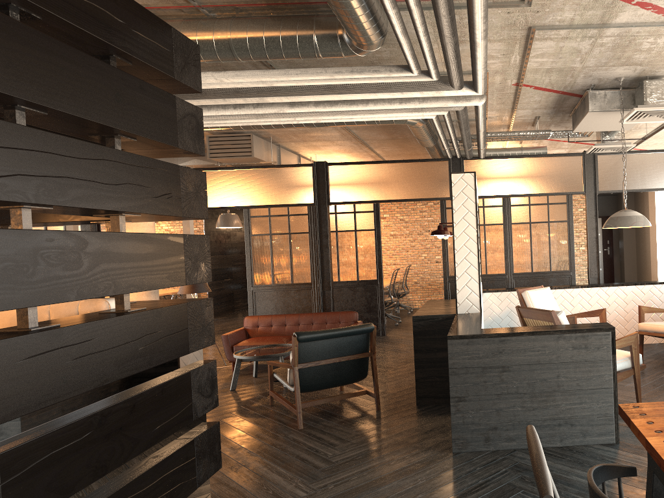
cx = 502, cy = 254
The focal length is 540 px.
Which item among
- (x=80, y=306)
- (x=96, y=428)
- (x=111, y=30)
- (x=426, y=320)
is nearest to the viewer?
(x=96, y=428)

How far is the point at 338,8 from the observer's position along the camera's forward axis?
9.53ft

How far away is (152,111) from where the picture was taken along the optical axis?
9.18 ft

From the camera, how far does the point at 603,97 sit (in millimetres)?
5953

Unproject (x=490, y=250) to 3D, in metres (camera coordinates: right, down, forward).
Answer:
(-0.21, -0.06, 9.01)

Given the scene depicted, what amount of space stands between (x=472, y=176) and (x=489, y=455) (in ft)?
7.94

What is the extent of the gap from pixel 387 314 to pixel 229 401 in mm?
4844

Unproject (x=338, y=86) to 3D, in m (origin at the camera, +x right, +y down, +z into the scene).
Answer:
(-1.30, -1.33, 4.26)

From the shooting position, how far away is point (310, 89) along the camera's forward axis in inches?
167

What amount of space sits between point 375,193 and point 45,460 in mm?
6081

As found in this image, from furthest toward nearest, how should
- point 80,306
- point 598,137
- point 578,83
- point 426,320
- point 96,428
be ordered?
point 598,137 → point 578,83 → point 426,320 → point 80,306 → point 96,428

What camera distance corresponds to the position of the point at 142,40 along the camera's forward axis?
2.74 metres

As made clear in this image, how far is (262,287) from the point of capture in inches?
349

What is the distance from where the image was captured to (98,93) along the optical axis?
2401 mm

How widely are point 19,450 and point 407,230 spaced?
10810 millimetres

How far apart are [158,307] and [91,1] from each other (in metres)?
1.47

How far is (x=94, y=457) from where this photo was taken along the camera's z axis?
2284mm

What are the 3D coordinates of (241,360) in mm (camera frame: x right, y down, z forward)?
(-2832, 1147, 5848)

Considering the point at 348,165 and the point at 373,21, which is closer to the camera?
the point at 373,21

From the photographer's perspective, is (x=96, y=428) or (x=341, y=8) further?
(x=341, y=8)

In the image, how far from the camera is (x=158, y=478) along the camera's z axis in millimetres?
2713

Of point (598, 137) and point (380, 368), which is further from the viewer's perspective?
point (598, 137)

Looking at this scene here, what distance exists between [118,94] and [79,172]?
485mm
